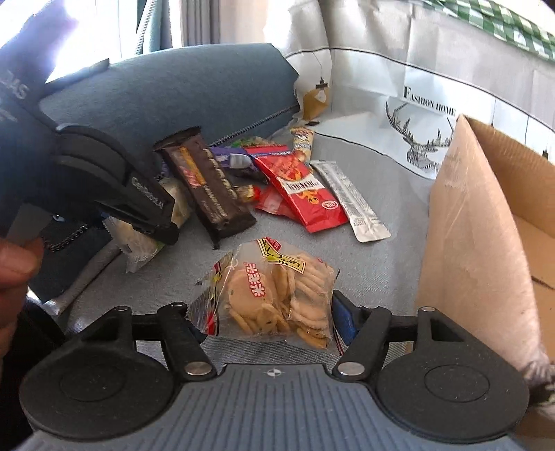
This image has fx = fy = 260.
From the look of it, the cracker bag located at (273,301) is 11.6 cm from the camera.
From the viewpoint of this photo, the spot at pixel (258,282) is 11.9 cm away.
Between the spot at pixel (363,189) and the spot at pixel (357,161), the object deeper in the scene is the spot at pixel (357,161).
Checking the spot at pixel (417,172) against the sofa seat located at (381,194), the one with less depth is the sofa seat located at (381,194).
From the camera's viewpoint, the closer of the spot at pixel (202,217) and the spot at pixel (440,122) is the spot at pixel (202,217).
